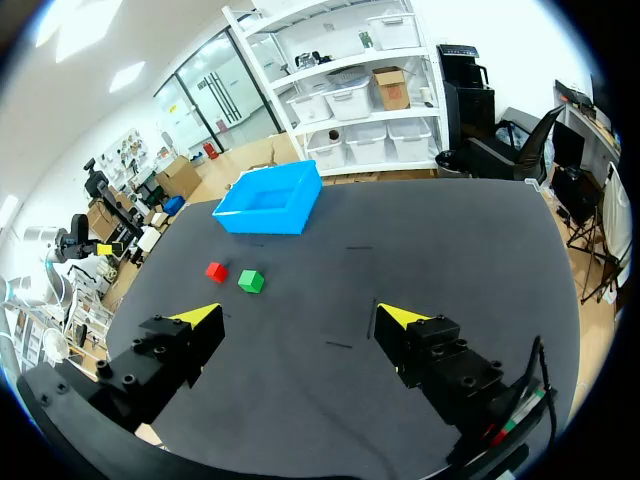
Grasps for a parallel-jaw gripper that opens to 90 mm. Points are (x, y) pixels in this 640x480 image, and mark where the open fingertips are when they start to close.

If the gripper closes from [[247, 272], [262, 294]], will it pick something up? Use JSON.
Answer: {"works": true}

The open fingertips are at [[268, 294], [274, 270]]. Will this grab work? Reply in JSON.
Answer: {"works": false, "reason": "misses"}

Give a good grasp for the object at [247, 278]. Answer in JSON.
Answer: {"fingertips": [[252, 303], [264, 266]]}

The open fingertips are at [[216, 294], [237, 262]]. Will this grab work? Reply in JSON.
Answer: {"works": false, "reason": "misses"}

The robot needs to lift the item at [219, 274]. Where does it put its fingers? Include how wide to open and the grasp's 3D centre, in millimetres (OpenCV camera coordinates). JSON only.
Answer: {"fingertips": [[211, 284], [226, 263]], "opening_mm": 57, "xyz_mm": [-190, 87, 418]}

